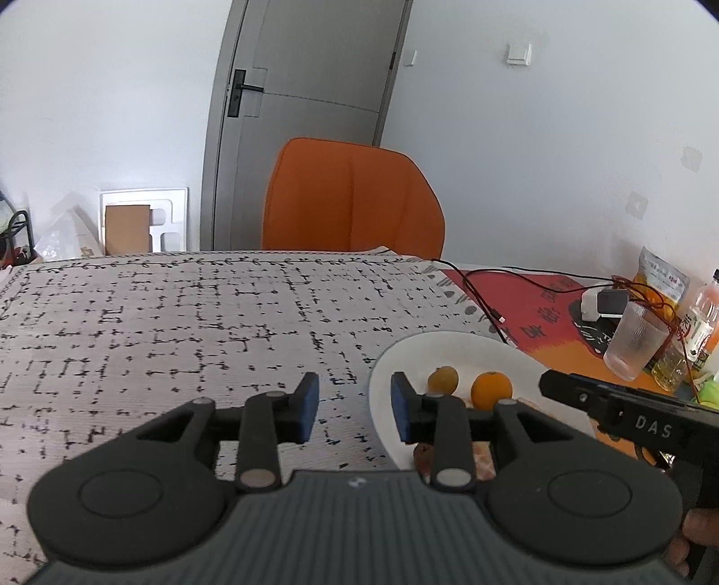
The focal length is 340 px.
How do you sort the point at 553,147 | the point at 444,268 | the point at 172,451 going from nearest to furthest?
1. the point at 172,451
2. the point at 444,268
3. the point at 553,147

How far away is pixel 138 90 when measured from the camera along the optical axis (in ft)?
3.390

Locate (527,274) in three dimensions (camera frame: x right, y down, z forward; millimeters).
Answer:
(374, -57, 667)

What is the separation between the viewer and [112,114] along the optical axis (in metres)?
1.032

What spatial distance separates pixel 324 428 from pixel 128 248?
1575 millimetres

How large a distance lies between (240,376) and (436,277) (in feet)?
1.104

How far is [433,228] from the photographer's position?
81.8 cm

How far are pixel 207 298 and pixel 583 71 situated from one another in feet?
3.453

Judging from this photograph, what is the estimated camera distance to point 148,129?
3.797ft

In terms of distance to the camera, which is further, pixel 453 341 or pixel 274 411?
pixel 453 341

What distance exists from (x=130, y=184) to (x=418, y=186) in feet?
4.371

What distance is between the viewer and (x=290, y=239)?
2.136ft

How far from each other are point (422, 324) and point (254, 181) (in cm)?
140.1

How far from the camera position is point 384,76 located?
57.23 inches

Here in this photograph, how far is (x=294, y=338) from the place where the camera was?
1.031 feet

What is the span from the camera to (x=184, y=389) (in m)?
0.228

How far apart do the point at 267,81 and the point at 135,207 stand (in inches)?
33.57

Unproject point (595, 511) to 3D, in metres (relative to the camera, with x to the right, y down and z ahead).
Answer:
(0.044, 0.039, 0.040)

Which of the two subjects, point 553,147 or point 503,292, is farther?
point 553,147

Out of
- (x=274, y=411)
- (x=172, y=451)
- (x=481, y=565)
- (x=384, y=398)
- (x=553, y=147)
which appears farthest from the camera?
(x=553, y=147)

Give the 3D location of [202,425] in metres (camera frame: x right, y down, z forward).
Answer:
(-0.041, 0.033, 0.078)

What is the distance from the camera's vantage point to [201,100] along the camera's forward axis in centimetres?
119.7

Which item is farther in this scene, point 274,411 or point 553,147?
point 553,147
